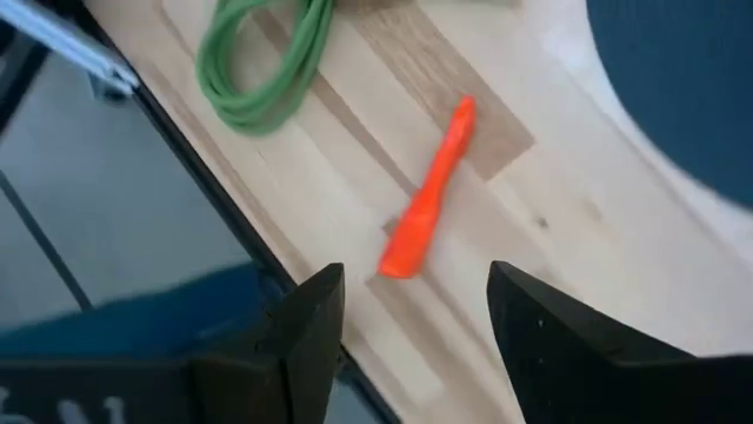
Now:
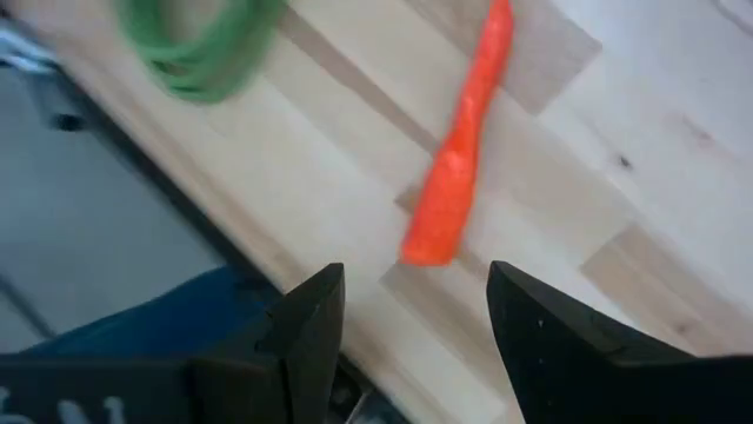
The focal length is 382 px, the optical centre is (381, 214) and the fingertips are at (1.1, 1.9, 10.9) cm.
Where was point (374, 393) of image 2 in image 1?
[349, 365]
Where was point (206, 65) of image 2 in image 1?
[258, 112]
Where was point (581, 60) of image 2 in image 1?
[520, 148]
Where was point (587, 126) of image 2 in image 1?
[520, 195]
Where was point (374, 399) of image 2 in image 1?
[348, 369]
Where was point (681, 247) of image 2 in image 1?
[577, 289]
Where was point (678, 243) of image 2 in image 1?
[575, 285]
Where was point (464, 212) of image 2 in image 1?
[425, 243]
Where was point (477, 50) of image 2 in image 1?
[449, 129]
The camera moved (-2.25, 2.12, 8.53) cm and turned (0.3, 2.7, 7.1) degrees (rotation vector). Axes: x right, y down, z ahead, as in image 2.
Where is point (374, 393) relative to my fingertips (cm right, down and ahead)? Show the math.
In image 1: (349, 365)
Lens distortion: small
Corrected for the turn = (349, 365) rotated by (-0.3, -2.7, -7.1) degrees = (350, 372)
Parallax in x = 350 - 374 = -24 px
Pixels from centre = 350 - 381 = -31 px
Depth = (focal length * move right - pixels from centre * move ahead) / parallax = (382 * (-2.25) - (-31) * 8.53) / (-24) = (-859.5 - (-264.43)) / (-24) = -595.07 / (-24) = 24.8 cm
Right of the camera = (x - centre x) * depth / focal length = (374 - 381) * 24.8 / 382 = -0.5 cm
Down from the camera = (y - centre y) * depth / focal length = (393 - 214) * 24.8 / 382 = 11.6 cm
From the fingertips = (right, down, depth) - fingertips = (-0.5, 11.6, 24.8) - (1.1, 1.9, 10.9) = (-1.6, 9.7, 13.9) cm
Would the fingertips close on that exact spot? no
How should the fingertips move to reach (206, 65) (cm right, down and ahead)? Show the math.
In image 1: (258, 112)
Lens distortion: small
Corrected for the turn = (258, 112) rotated by (-0.3, -2.7, -7.1) degrees = (226, 130)
Parallax in y = 130 - 65 = 65 px
Pixels from centre = 130 - 214 = -84 px
Depth = (focal length * move down - pixels from centre * move ahead) / parallax = (382 * 2.12 - (-84) * 8.53) / 65 = (809.84 - (-716.52)) / 65 = 1526.36 / 65 = 23.5 cm
Right of the camera: about -10.9 cm
Down from the camera: about -9.3 cm
From the fingertips = (right, down, depth) - fingertips = (-10.9, -9.3, 23.5) - (1.1, 1.9, 10.9) = (-12.0, -11.2, 12.6) cm
Would the fingertips close on that exact spot? no
